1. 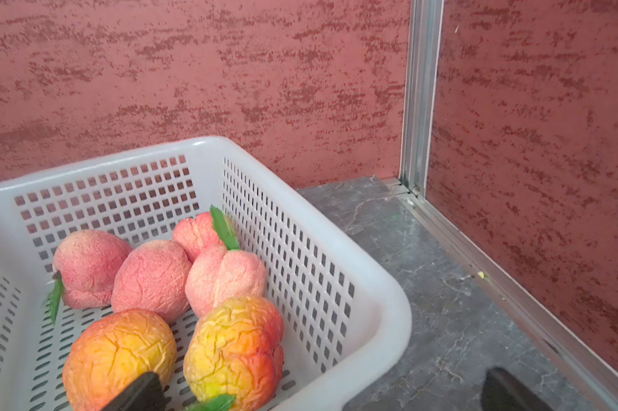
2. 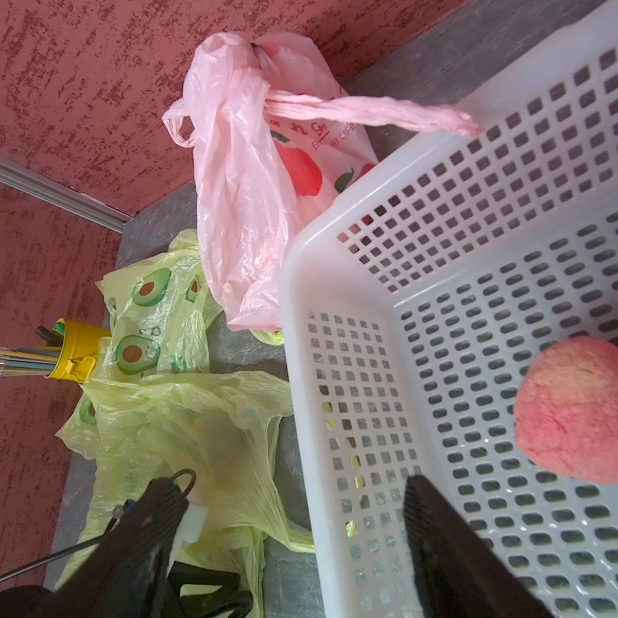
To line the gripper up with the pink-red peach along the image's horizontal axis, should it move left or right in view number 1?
Left
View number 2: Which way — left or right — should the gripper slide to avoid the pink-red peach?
Left
